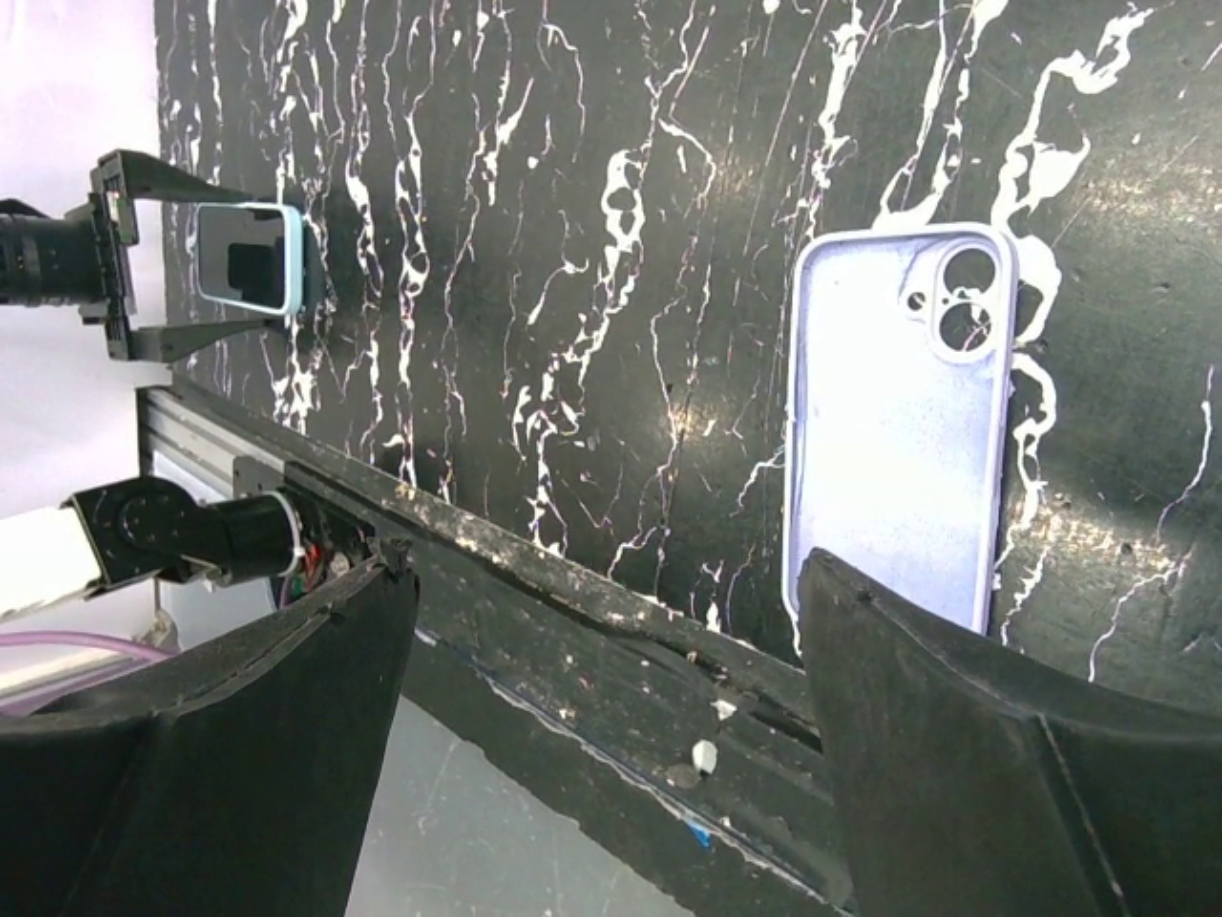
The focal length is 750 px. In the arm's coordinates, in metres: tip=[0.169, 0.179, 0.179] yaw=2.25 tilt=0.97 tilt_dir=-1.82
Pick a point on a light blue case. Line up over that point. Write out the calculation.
Light blue case: at (898, 415)
Going straight down, the gripper lands at: (902, 472)
Error right in the image ≈ -0.002 m
Error up in the image ≈ 0.021 m
Image right, in the arm's axes = (cos(yaw), sin(yaw)) = (cos(2.25), sin(2.25)) = (-0.628, 0.778)
Image up, in the arm's axes = (-sin(yaw), cos(yaw)) = (-0.778, -0.628)
Move = error right · image right + error up · image up = -0.002 · (-0.628, 0.778) + 0.021 · (-0.778, -0.628) = (-0.015, -0.015) m
Target = tip + move = (0.169, 0.179) + (-0.015, -0.015) = (0.154, 0.164) m
Length of the move = √((-0.015)² + (-0.015)²) = 0.021 m
Already lined up (within 0.02 m)? 0.021 ≥ 0.02, so no
